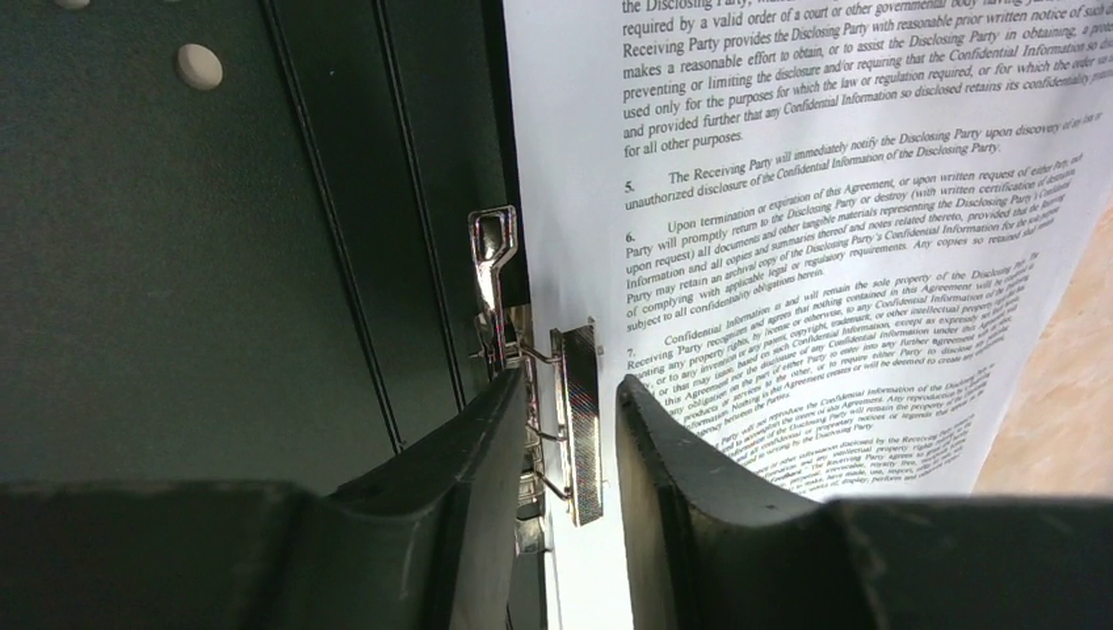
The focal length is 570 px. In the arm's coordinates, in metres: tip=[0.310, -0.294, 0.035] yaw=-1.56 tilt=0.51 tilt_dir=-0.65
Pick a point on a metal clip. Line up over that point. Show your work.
Metal clip: at (578, 421)
Spot straight below the gripper: (565, 388)
Offset right in the picture ~ 0.001 m
Offset up in the picture ~ -0.007 m
Picture right, in the arm's axes = (cos(yaw), sin(yaw)) = (cos(-1.56), sin(-1.56)) = (0.011, -1.000)
Picture up, in the arm's axes = (-sin(yaw), cos(yaw)) = (1.000, 0.011)
Move = offset right * picture right + offset up * picture up = 0.001 * (0.011, -1.000) + (-0.007) * (1.000, 0.011) = (-0.007, -0.001) m
Goal = tip + move = (0.310, -0.294) + (-0.007, -0.001) = (0.303, -0.295) m
Length of the move = sqrt((-0.007)**2 + (-0.001)**2) = 0.007 m
Lined up before the move (within 0.02 m)? 0.007 < 0.02, so yes
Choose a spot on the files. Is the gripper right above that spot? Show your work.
Files: at (814, 236)
Spot straight below the gripper: (565, 388)
Offset right in the picture ~ 0.081 m
Offset up in the picture ~ 0.029 m
Picture right, in the arm's axes = (cos(yaw), sin(yaw)) = (cos(-1.56), sin(-1.56)) = (0.011, -1.000)
Picture up, in the arm's axes = (-sin(yaw), cos(yaw)) = (1.000, 0.011)
Move = offset right * picture right + offset up * picture up = 0.081 * (0.011, -1.000) + 0.029 * (1.000, 0.011) = (0.030, -0.081) m
Goal = tip + move = (0.310, -0.294) + (0.030, -0.081) = (0.340, -0.375) m
Length of the move = sqrt(0.030**2 + (-0.081)**2) = 0.086 m
Lined up (within 0.02 m)? 0.086 >= 0.02, so no
